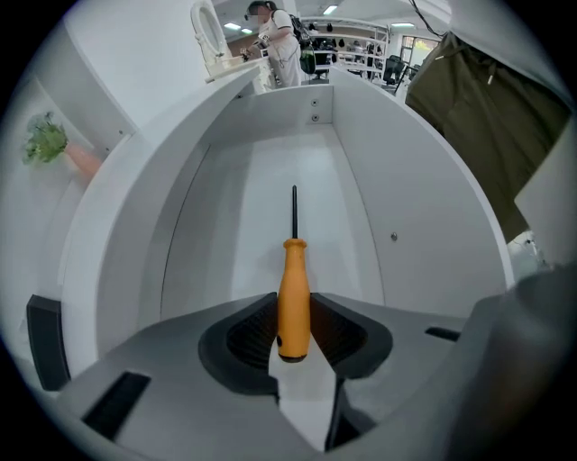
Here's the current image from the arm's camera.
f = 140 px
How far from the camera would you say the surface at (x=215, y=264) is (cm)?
About 14.8 centimeters
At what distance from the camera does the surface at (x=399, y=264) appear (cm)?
About 9.1 centimeters
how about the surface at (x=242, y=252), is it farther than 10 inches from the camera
No
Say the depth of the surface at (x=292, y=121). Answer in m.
About 0.236 meters
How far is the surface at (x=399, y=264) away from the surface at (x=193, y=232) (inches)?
About 9.6 inches
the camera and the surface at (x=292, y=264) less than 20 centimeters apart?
Yes
